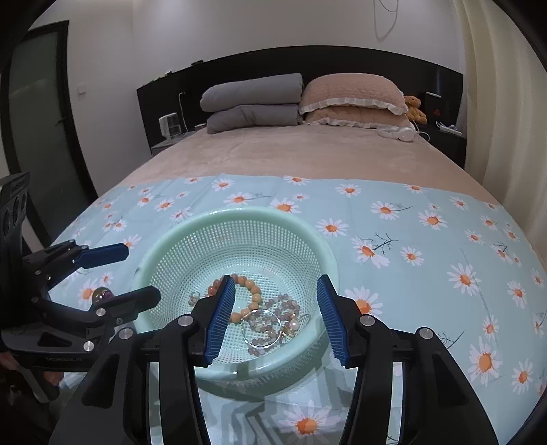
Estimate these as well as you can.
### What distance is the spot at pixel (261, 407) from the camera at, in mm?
145 millimeters

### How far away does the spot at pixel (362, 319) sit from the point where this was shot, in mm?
77 millimeters

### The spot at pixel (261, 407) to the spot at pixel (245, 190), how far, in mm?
418 millimeters

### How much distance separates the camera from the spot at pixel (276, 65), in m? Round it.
1.23 meters

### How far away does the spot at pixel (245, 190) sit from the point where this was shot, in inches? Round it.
19 inches

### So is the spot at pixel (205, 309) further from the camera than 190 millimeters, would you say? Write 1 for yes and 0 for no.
0

